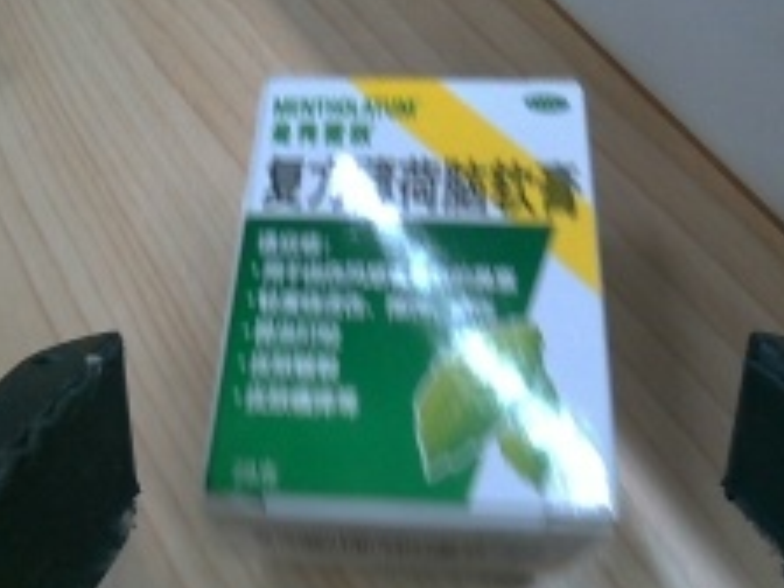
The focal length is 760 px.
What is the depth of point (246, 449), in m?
0.09
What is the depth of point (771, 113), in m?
0.14
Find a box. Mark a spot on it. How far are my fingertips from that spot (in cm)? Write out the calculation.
Where the fingertips would meet: pixel (422, 387), depth ≈ 11.2 cm
Box: pixel (411, 432), depth ≈ 8.7 cm
Ahead = object depth - fingertip depth = 8.7 - 11.2 = -2.5 cm
Right of the fingertips ≈ -0.3 cm
Down from the fingertips ≈ 0.3 cm
Total distance = √(ahead² + right² + down²) = √((-2.5)² + (-0.3)² + 0.3²) = 2.5 cm
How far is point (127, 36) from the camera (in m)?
0.18
